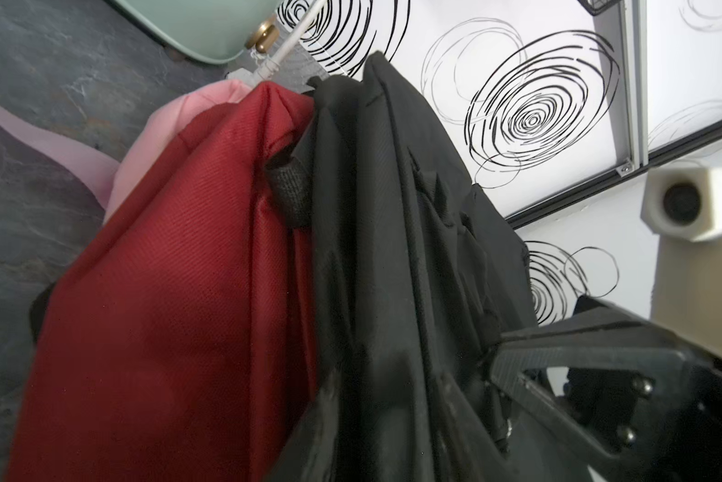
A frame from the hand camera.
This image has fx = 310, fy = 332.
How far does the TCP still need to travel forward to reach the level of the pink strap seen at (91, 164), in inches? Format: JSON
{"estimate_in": 3.7}
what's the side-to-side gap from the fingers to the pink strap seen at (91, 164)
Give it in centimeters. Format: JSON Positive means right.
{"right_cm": -15.7}
